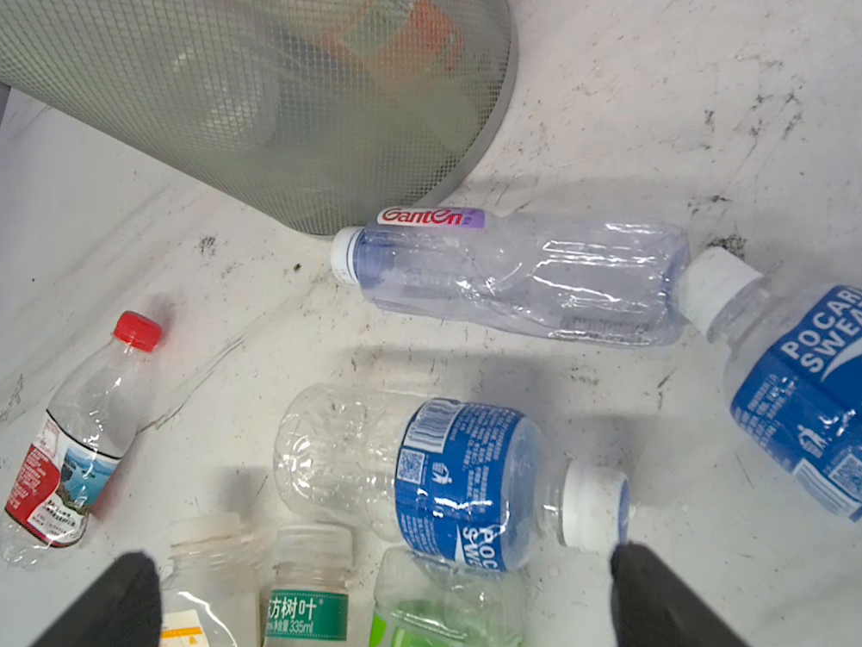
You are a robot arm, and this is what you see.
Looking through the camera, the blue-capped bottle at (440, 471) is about 24.0 centimeters away.
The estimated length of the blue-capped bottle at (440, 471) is 16.2 centimeters.
